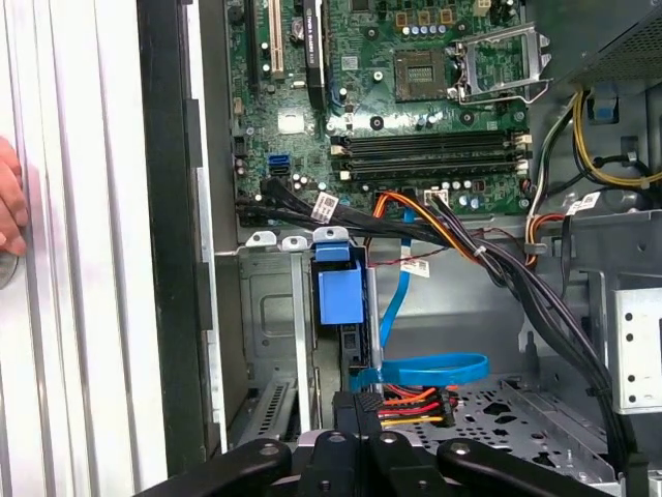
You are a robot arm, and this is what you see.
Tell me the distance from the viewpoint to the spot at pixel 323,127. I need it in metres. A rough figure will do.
0.34 m.
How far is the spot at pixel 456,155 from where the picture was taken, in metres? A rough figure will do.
0.34 m.
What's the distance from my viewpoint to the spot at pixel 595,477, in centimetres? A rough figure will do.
21 cm.
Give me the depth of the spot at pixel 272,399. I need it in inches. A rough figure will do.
12 in.
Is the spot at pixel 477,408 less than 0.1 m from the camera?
No.
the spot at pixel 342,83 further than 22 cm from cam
Yes.
